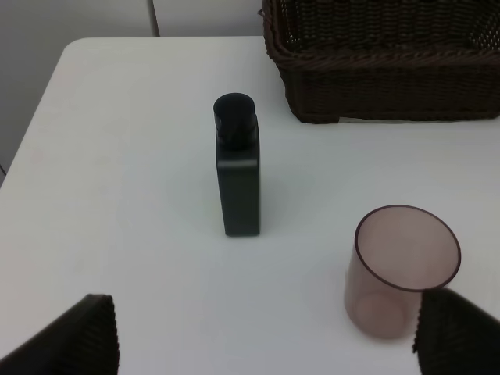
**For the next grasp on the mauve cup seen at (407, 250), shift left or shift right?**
Right

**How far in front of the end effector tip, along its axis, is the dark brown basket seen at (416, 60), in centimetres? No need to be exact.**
Approx. 35 cm

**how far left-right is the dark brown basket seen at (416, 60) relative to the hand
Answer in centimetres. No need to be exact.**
Right 15 cm

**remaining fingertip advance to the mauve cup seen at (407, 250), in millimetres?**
Approx. 202 mm

